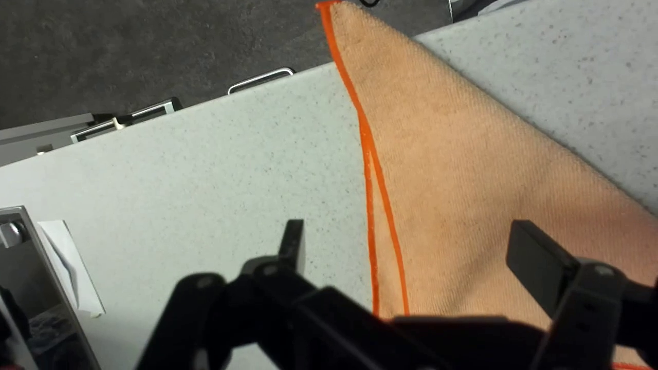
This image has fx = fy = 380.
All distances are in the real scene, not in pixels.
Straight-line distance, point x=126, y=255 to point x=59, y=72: 2.01 m.
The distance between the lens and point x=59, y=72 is 2.00 m.
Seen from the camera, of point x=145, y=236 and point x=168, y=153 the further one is point x=145, y=236.
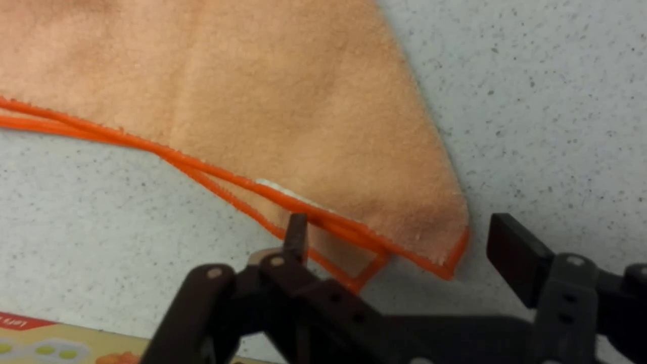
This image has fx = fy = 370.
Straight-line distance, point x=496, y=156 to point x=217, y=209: 0.14 m.
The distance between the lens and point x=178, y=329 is 0.09 m.
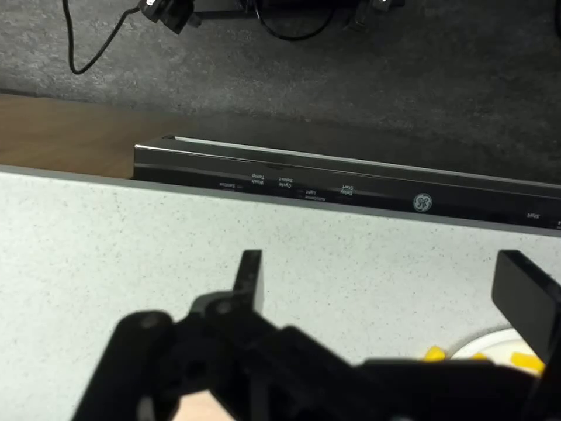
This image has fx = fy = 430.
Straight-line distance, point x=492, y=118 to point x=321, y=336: 1.05 m.
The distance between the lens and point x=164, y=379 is 0.10 m.
